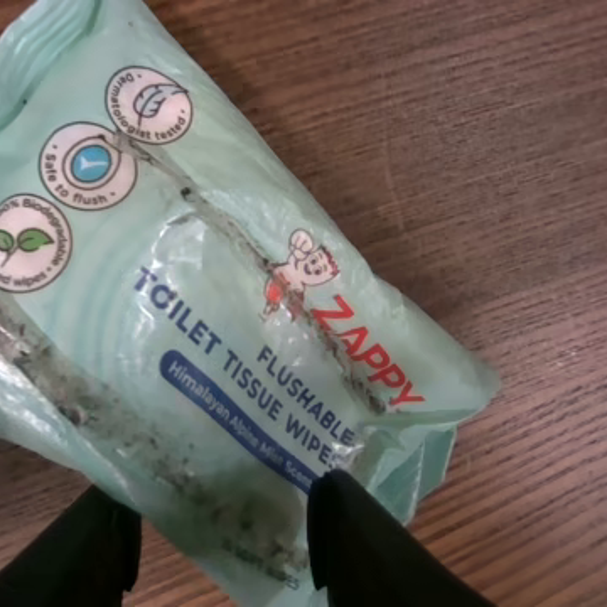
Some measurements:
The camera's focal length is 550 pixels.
Operator: How do I reposition the tool tip sideways and up or down so it's aimed at the green packet? [centimetres] Roughly is fine. Tell me briefly.
Robot: 2 cm to the left and 4 cm up, roughly.
